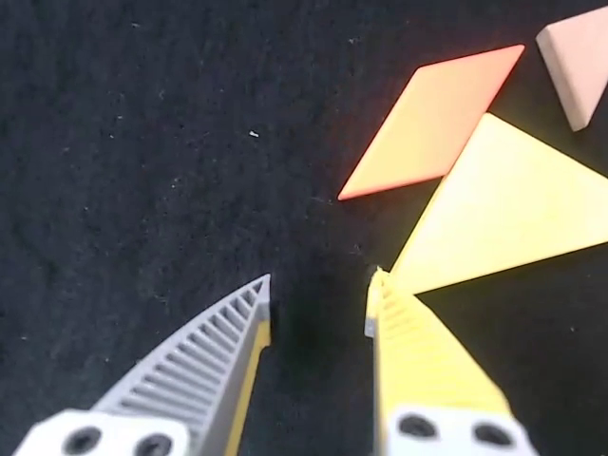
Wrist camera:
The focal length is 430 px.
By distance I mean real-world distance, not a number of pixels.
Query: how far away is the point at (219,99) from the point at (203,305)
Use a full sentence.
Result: Going straight from the point at (203,305) to the point at (219,99) covers 6.8 cm.
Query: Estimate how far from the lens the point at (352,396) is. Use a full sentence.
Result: From the lens, the point at (352,396) is about 13.8 cm away.
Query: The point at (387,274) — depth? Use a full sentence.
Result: The point at (387,274) sits 13.5 cm from the camera.
